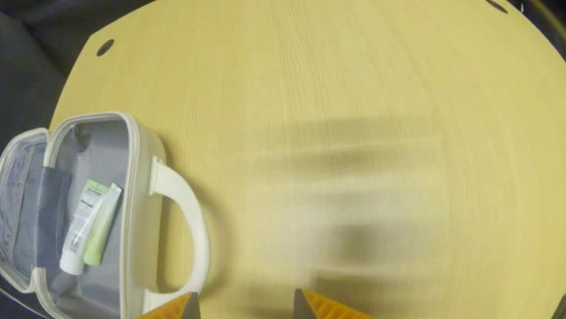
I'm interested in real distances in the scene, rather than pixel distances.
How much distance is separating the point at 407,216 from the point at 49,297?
448 mm

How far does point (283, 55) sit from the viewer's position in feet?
0.899

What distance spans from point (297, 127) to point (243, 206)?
0.320ft

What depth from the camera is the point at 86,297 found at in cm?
21.8

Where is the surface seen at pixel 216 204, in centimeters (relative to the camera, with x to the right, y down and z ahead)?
(-6.3, 4.8, 22.9)

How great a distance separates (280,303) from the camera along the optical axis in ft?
0.600

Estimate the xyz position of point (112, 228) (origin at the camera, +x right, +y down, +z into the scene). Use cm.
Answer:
(-21.4, 9.6, 25.2)

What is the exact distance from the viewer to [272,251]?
201 millimetres

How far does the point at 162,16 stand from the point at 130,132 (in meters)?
0.392

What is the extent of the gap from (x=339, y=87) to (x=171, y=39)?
0.303m

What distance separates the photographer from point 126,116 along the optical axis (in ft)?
0.679

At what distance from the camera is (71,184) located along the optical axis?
27.6cm

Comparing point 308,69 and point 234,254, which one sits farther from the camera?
point 308,69

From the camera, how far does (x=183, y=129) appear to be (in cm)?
27.1

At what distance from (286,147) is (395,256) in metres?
0.146

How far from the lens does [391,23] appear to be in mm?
261

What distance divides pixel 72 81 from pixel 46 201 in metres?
0.414

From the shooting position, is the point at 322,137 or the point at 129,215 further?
the point at 322,137

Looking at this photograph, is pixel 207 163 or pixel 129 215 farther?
pixel 207 163

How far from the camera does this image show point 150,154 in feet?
0.690

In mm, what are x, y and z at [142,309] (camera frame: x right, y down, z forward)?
(-125, 156, 165)
